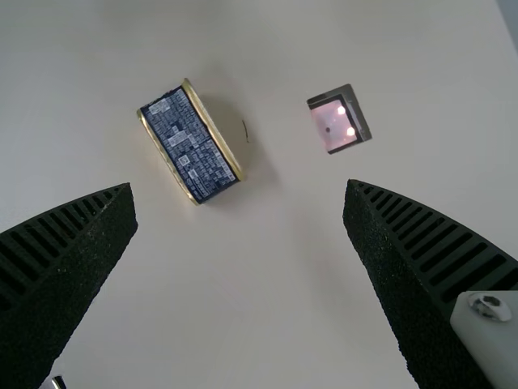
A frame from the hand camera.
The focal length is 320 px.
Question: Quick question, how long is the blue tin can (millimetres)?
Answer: 93

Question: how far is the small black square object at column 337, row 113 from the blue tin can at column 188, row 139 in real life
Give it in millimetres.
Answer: 161

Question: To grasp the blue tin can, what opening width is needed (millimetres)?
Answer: 49

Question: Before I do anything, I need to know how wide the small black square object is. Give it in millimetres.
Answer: 51

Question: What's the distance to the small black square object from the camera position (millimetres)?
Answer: 330

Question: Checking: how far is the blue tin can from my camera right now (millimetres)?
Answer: 258

